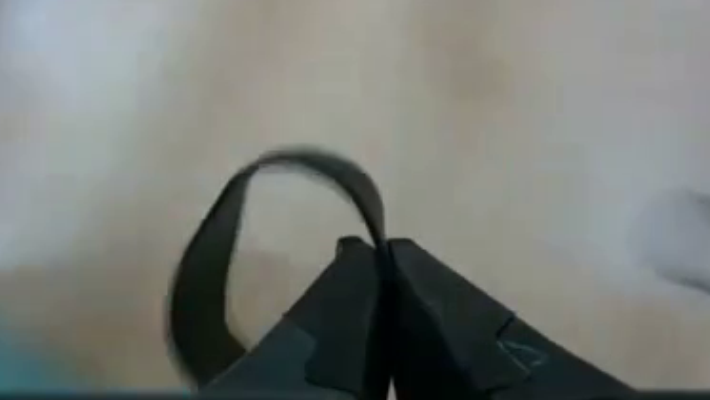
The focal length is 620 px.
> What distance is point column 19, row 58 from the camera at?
About 28.7 cm from the camera.
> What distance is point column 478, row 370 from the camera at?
About 6.4 cm from the camera.
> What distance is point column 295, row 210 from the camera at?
About 24.3 cm from the camera.
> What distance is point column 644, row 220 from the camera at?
About 21.2 cm from the camera.
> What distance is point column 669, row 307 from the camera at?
About 20.7 cm from the camera.
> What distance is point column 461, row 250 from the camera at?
About 22.6 cm from the camera.
